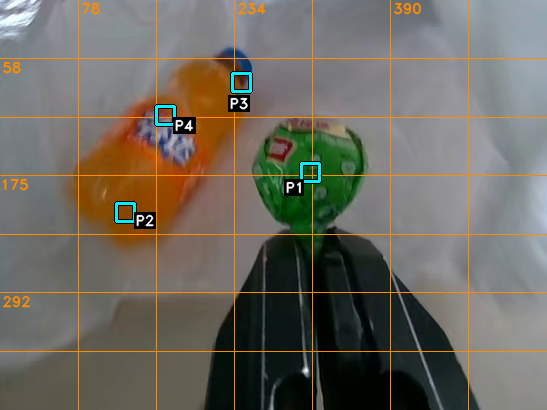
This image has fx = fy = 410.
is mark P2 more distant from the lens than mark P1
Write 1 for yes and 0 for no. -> 1
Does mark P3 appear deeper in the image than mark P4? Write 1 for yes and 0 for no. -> 1
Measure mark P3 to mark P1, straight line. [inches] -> 7.5
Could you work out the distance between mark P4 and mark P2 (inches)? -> 2.3
